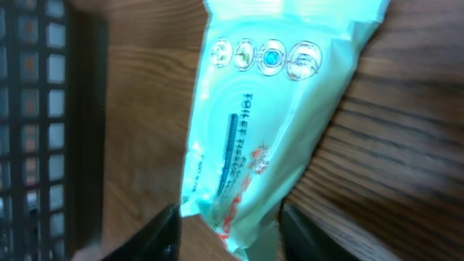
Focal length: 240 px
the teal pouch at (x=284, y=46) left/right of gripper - right
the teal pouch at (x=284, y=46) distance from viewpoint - 9.2 centimetres
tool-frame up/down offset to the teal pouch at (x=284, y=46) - 6.3 centimetres up
